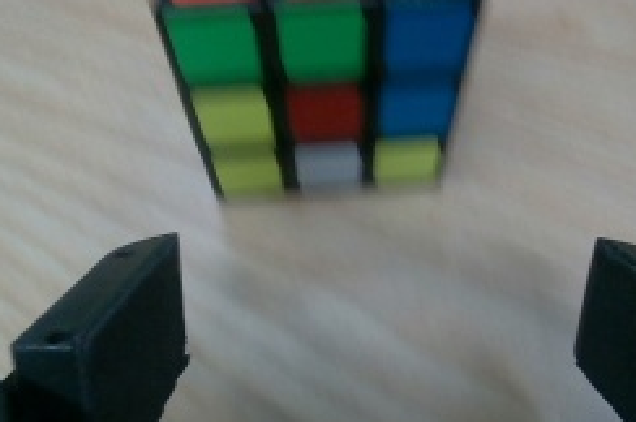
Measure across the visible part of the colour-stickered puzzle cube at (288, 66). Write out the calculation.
Actual size ~ 5.5 cm
Endpoints: (173, 66), (465, 66)
Apparent size = 465 - 173 = 292 px
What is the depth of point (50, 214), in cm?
13.9
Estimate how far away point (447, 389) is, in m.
0.12
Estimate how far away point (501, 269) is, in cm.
12.8
